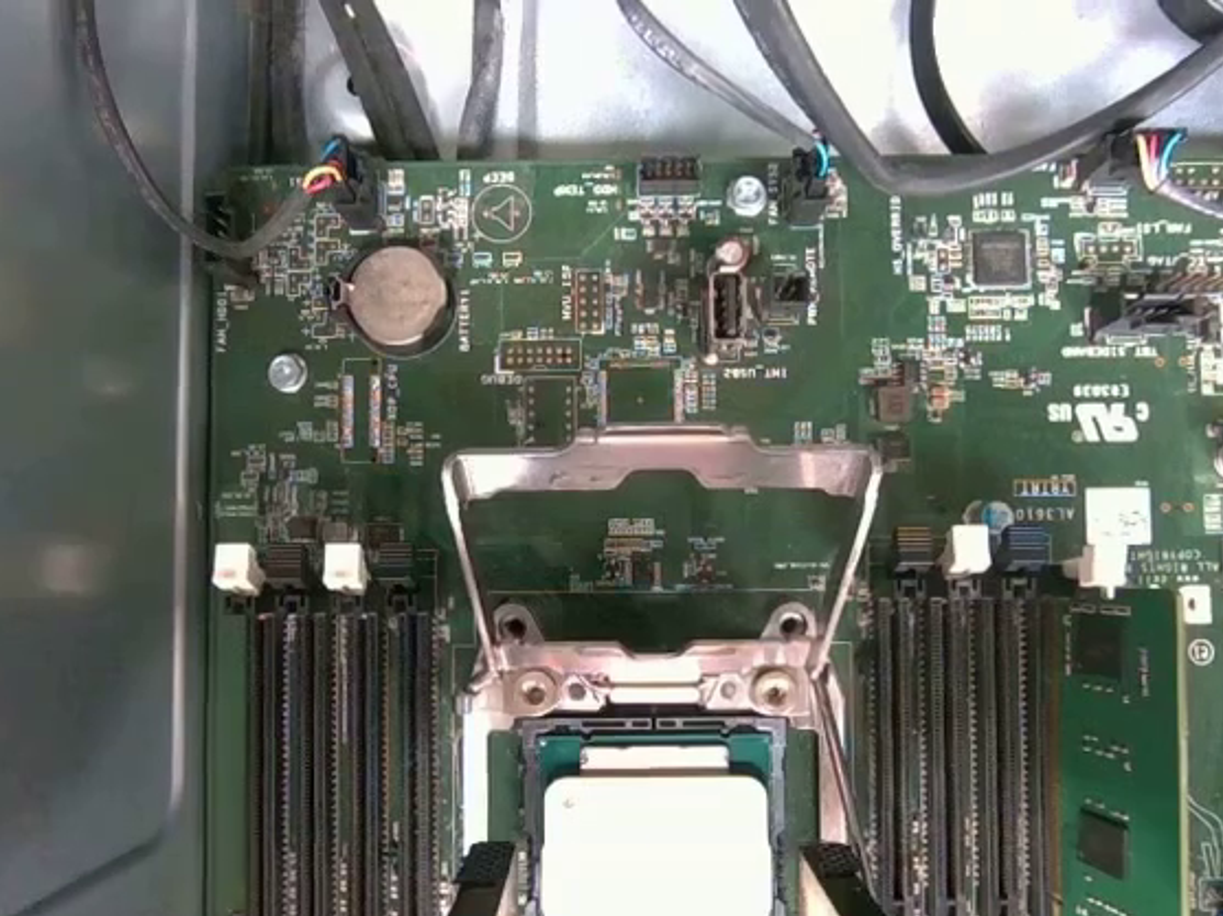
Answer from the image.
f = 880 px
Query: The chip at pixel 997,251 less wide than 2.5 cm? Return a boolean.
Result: true
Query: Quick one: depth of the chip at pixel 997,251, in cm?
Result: 17.7
